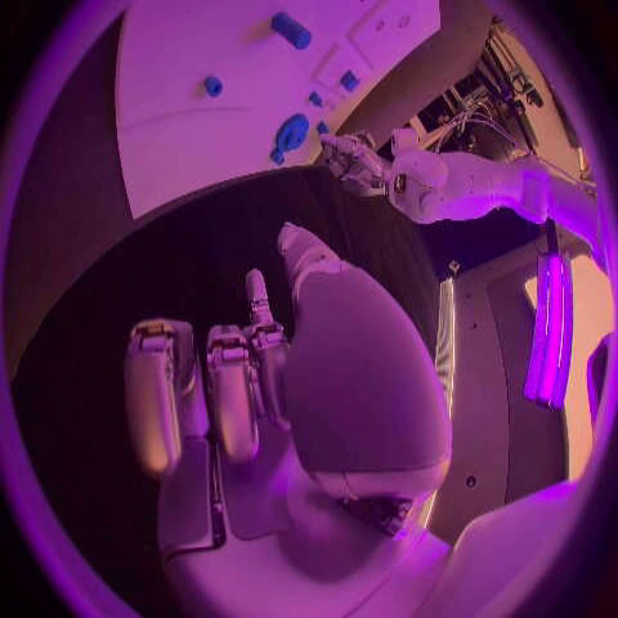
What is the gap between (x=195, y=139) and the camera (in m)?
0.13

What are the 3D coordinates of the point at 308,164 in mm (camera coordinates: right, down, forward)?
(11, -278, 366)

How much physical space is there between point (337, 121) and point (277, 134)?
153 millimetres

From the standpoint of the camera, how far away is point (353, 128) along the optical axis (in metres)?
0.32

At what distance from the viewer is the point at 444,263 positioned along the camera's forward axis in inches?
82.06

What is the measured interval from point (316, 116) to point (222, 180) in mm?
180

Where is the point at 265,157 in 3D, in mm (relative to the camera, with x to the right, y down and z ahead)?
(-65, -205, 250)

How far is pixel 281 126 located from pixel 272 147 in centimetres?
3.7

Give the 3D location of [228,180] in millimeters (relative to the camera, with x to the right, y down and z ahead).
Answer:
(-122, -165, 237)

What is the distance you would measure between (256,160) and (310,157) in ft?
0.53

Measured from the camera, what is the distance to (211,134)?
0.469 feet

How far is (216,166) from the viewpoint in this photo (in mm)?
193

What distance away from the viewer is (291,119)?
200 millimetres

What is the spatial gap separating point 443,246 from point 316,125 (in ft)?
9.05

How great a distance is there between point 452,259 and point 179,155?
3.04 m

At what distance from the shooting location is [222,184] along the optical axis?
0.765ft

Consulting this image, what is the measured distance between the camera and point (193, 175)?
174mm

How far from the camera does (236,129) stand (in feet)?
0.53
